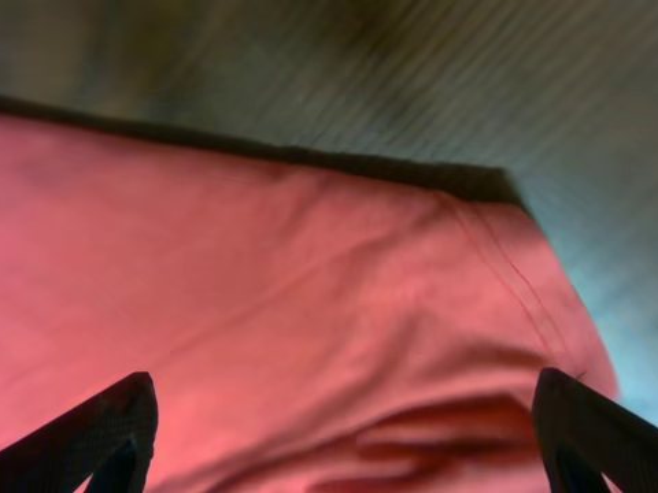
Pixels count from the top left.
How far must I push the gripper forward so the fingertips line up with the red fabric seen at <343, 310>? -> roughly 2.6 in
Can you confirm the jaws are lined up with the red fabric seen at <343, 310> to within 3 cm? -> yes
